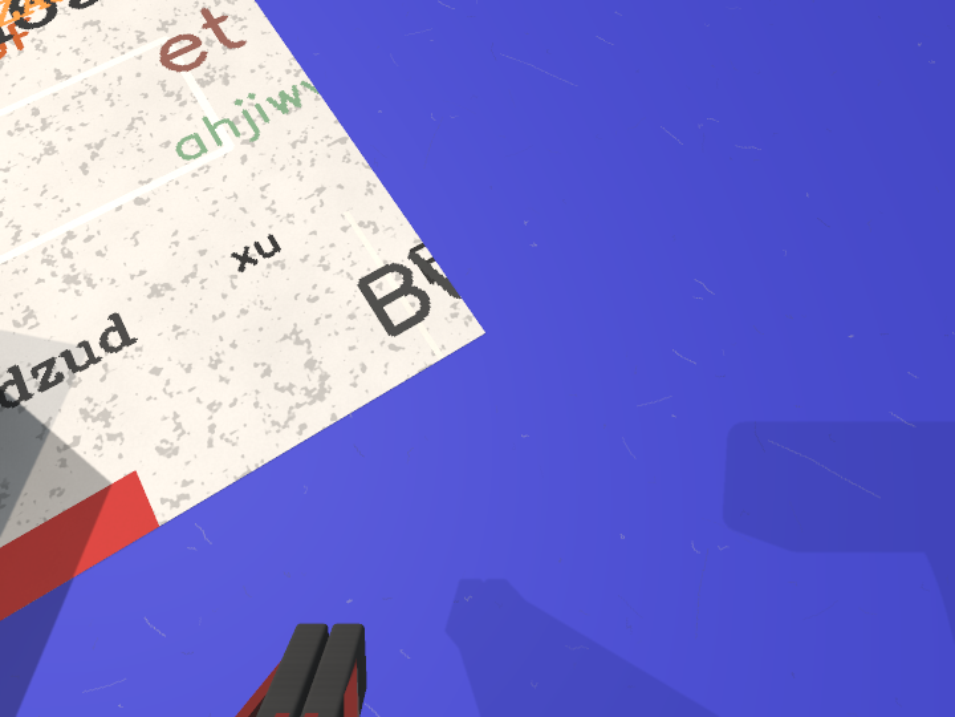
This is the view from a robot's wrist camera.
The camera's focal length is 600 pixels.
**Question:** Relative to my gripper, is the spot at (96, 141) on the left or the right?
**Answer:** Relative to the gripper, the spot at (96, 141) is on the left.

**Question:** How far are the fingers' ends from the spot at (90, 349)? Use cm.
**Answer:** Straight-line range from the fingertips to the spot at (90, 349): 12.8 cm.

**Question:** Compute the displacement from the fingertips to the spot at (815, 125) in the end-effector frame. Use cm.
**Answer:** The displacement from the fingertips to the spot at (815, 125) in the end-effector frame is 13.8 cm right, 10.4 cm up and 12.4 cm forward.

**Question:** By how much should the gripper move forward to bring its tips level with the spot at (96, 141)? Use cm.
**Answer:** The approach-axis offset between the TCP and the spot at (96, 141) is 12.7 cm.

